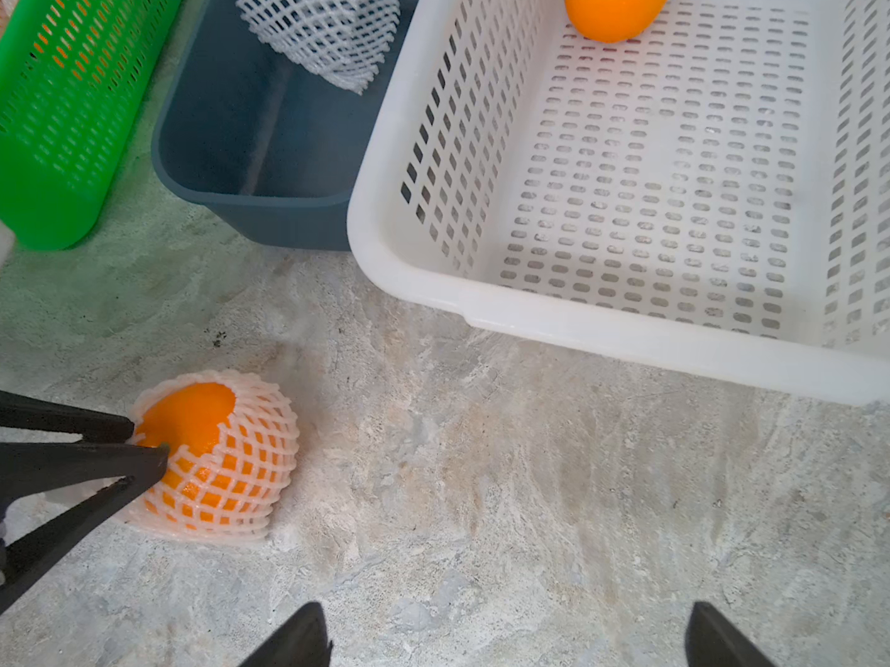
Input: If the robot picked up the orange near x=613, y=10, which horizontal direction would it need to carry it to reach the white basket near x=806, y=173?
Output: right
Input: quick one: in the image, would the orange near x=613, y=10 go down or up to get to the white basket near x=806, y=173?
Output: down
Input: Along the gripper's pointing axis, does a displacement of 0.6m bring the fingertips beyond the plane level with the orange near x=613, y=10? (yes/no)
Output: Yes
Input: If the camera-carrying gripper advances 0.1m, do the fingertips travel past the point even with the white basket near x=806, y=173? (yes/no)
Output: No
